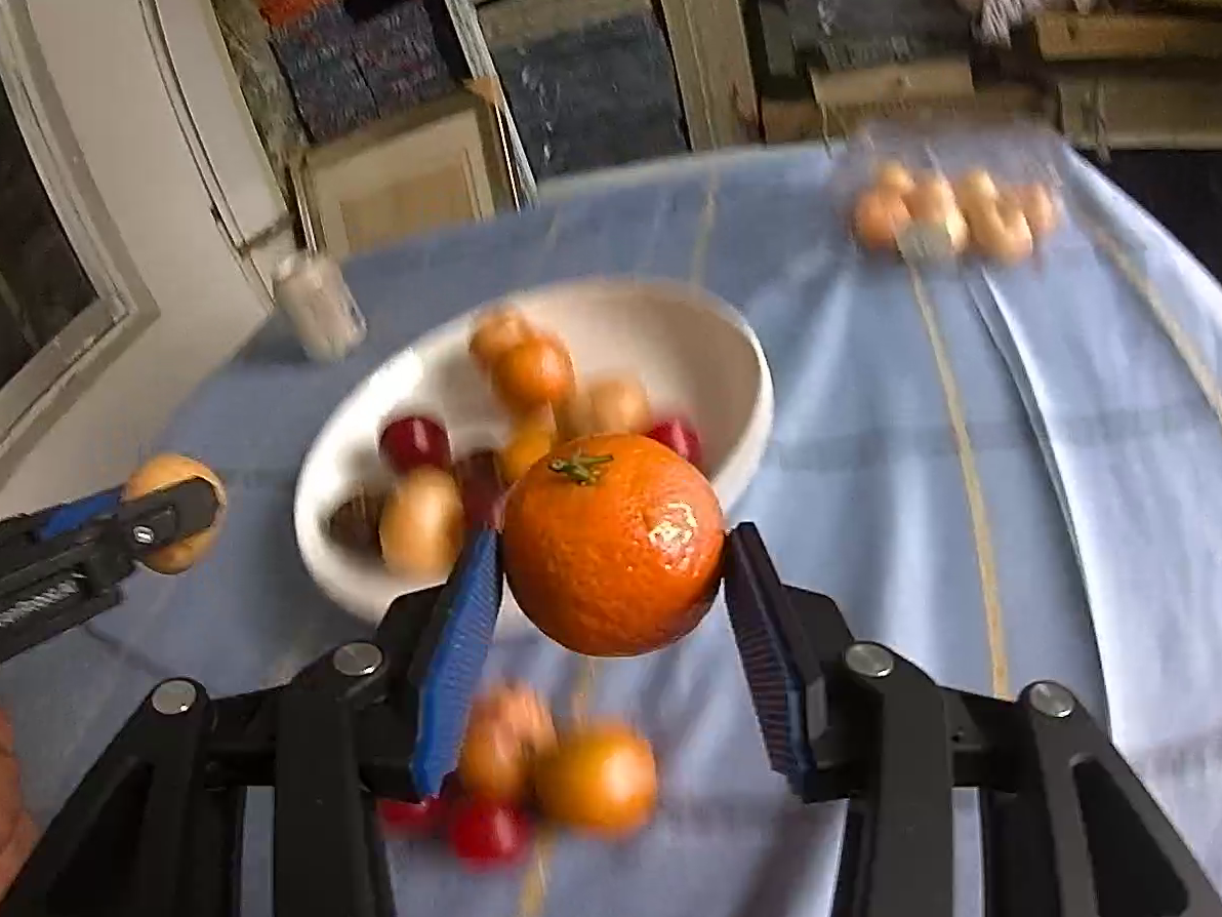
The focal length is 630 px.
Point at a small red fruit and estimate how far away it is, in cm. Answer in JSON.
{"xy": [486, 831], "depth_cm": 16.3}
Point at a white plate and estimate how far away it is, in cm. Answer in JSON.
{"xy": [691, 350], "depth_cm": 35.1}
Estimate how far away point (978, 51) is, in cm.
99.0
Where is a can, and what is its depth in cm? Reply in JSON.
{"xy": [310, 289], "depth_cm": 48.8}
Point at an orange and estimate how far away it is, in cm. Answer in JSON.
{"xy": [611, 534], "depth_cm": 10.7}
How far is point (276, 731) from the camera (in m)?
0.065
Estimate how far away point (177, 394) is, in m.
1.225
